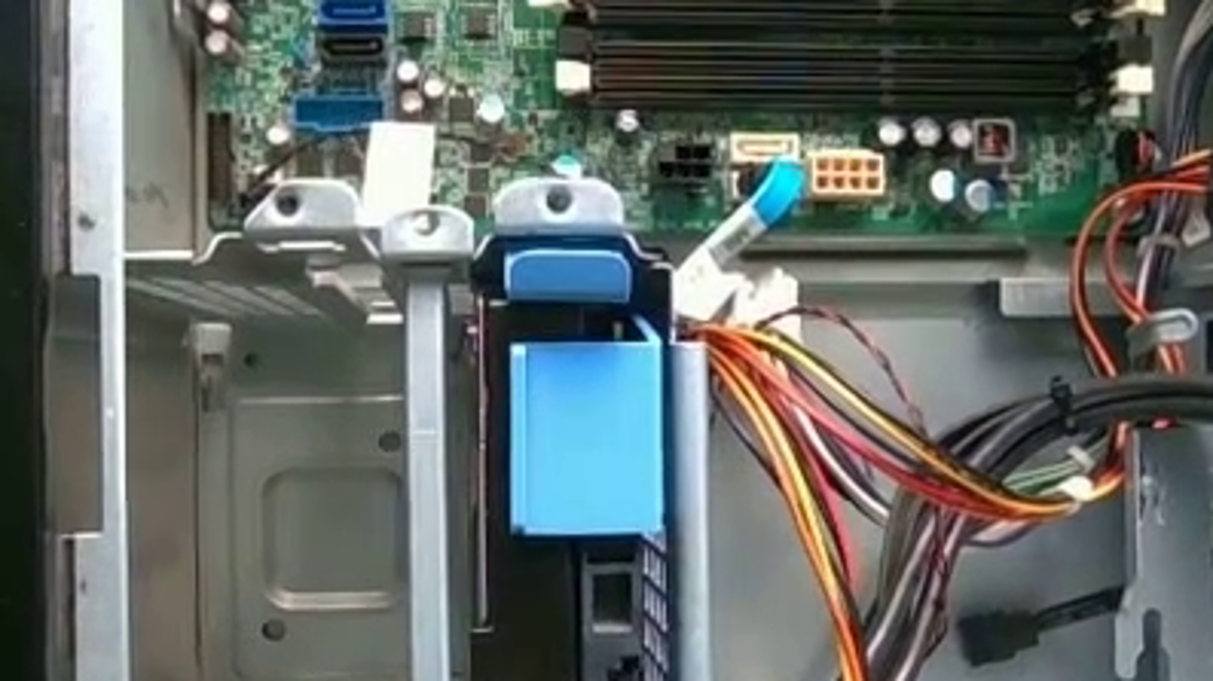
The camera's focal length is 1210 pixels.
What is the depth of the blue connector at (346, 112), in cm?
30.2
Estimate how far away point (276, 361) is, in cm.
31.7
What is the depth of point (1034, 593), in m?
0.330
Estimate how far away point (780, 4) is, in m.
0.308
